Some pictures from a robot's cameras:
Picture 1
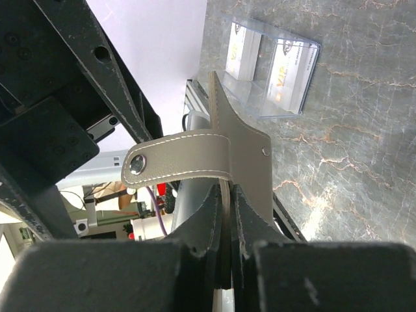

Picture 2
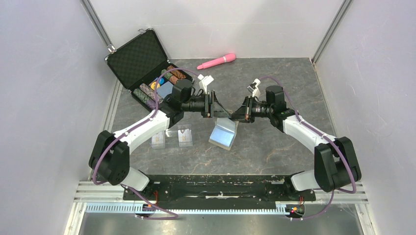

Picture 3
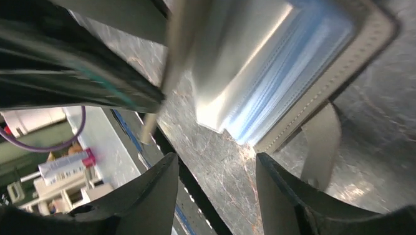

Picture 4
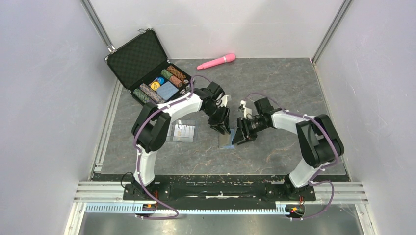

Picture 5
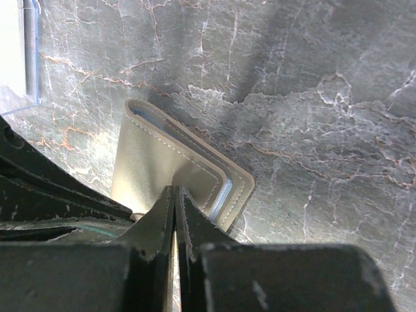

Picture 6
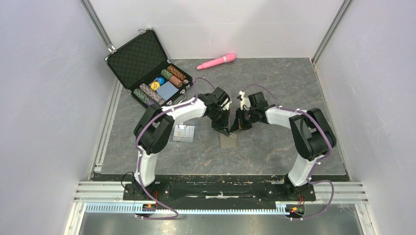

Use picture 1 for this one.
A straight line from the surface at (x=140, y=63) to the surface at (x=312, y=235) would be 61.8 cm long.
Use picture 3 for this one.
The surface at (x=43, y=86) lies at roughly 9.7 cm from the camera.
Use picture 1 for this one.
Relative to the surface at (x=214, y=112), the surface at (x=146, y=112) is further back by 6.5 cm.
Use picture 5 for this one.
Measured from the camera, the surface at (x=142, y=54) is 15.2 cm away.
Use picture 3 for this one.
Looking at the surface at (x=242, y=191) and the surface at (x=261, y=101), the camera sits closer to the surface at (x=261, y=101).
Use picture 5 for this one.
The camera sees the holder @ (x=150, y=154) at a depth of 15.3 cm.
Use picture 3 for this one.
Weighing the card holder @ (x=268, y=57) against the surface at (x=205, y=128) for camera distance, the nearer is the card holder @ (x=268, y=57).
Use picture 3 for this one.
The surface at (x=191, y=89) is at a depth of 22.4 cm.
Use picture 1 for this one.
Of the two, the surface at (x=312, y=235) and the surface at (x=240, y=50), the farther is the surface at (x=240, y=50).
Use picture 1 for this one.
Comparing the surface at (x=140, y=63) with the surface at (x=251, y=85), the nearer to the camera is the surface at (x=251, y=85).
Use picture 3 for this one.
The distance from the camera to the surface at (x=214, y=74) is 15.3 cm.
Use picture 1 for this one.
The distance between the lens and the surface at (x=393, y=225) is 24.0 cm.
